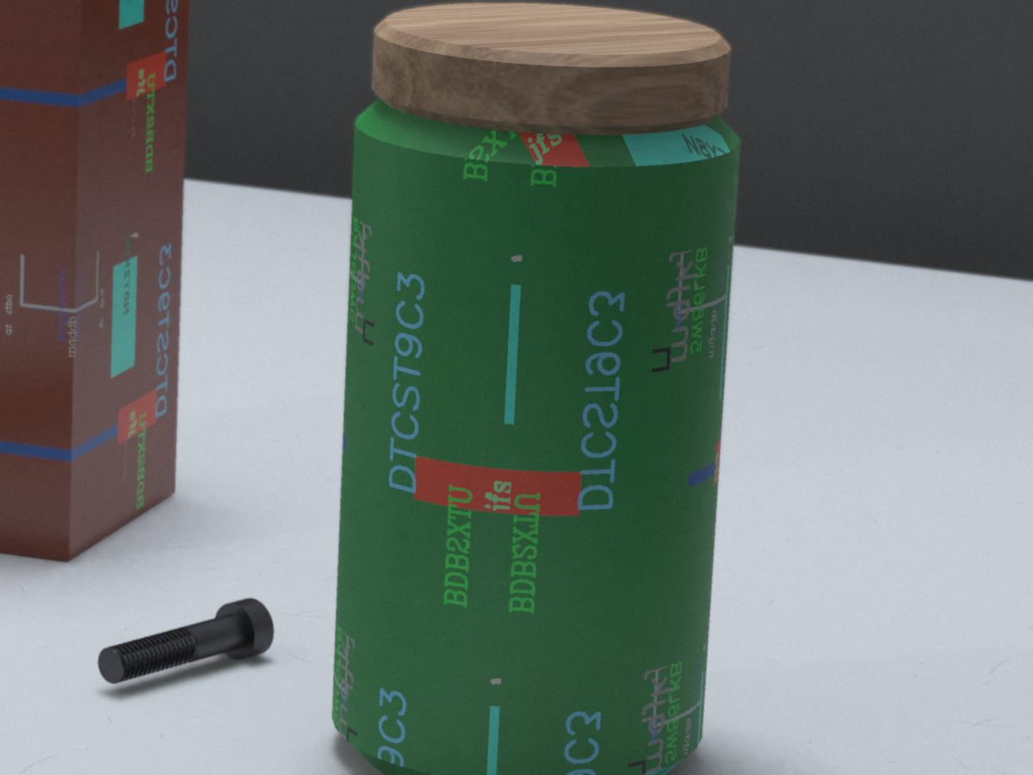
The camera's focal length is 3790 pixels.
Prompt: Taking 40cm as the threshold, is the bolt at (193, 642) beyond it from the camera?
Response: Yes

Prompt: What's the distance from my viewpoint to the jar at (534, 391), in cm? Roughly is fine. Leave out the unit.
Response: 71

Prompt: I'm trying to tell which is farther from the camera, the point at (557, 314) or the point at (44, 539).
Response: point at (44, 539)

Prompt: Checking: how far is the point at (850, 21) from the bolt at (193, 642), in cm? Roughly is fine. Leave out the unit.
Response: 56

Prompt: Which one is closer to the lens, the point at (850, 21) or the point at (525, 406), in this image?
Response: point at (525, 406)

Prompt: Tell me the distance from the viewpoint to the point at (137, 593). (in cm) Roughly is fine. Leave out the unit.
Response: 85

Prompt: I'm trying to tell which is farther from the camera, the point at (720, 158) or the point at (21, 33).
Response: point at (21, 33)

